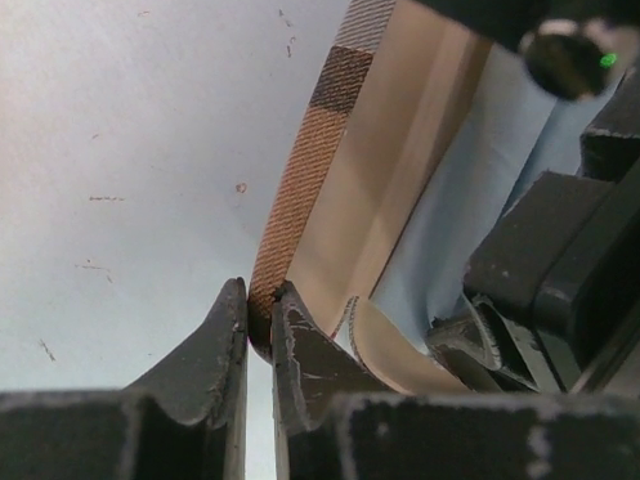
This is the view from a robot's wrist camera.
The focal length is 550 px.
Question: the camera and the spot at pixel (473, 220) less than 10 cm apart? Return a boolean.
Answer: false

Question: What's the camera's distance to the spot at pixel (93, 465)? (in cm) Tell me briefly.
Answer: 3.1 cm.

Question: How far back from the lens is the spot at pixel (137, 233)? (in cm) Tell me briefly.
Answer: It's about 21.8 cm away.

